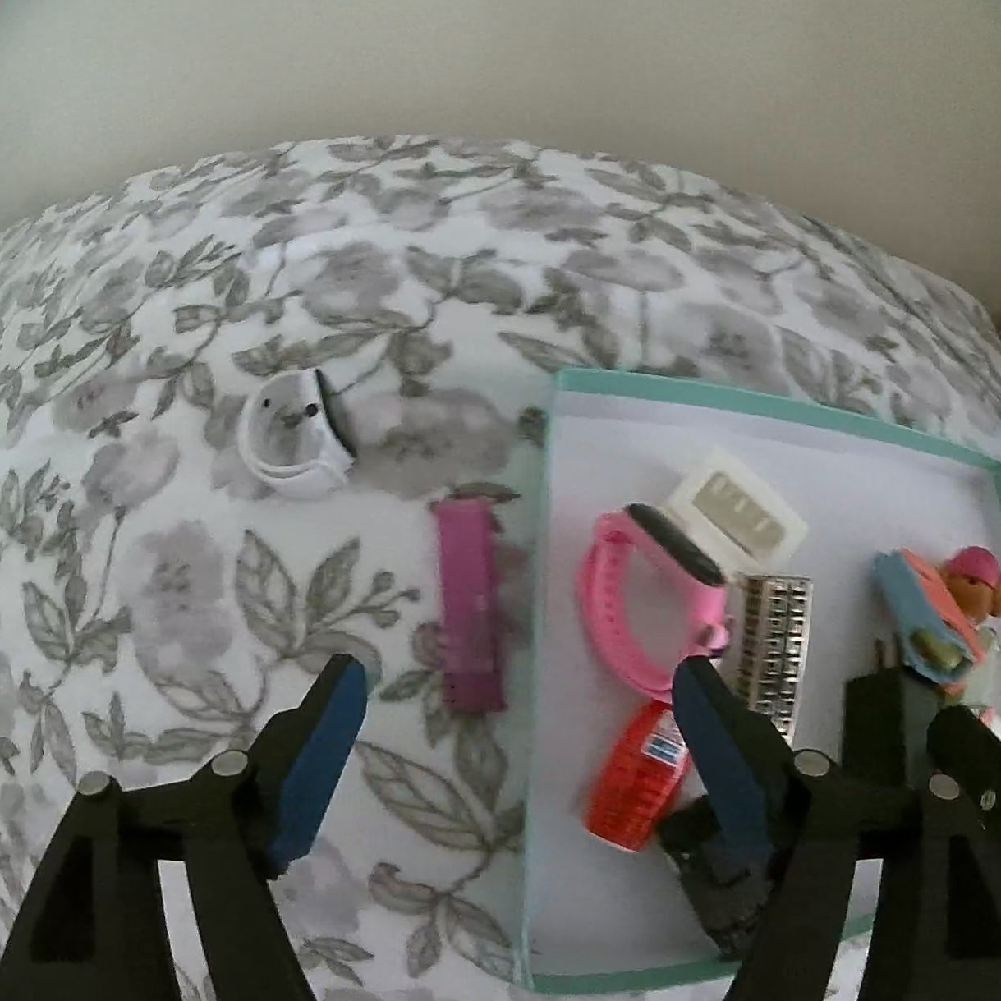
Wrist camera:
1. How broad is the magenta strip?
0.020 meters
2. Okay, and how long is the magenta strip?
0.082 meters
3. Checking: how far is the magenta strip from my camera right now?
0.181 meters
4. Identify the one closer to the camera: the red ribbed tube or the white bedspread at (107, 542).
the red ribbed tube
